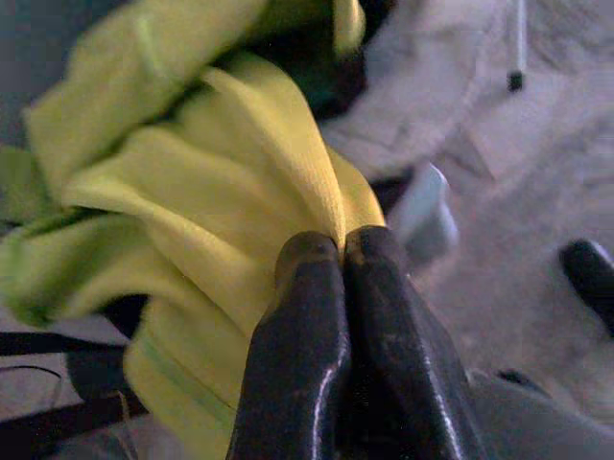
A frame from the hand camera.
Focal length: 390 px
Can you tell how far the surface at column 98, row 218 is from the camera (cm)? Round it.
The depth is 13 centimeters.

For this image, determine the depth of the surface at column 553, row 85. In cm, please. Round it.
Roughly 71 centimeters from the viewpoint.

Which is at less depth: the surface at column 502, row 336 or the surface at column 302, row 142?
the surface at column 302, row 142

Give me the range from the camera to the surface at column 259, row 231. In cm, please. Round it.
It's 11 centimeters away.

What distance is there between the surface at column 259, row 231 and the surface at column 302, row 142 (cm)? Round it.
3 centimeters

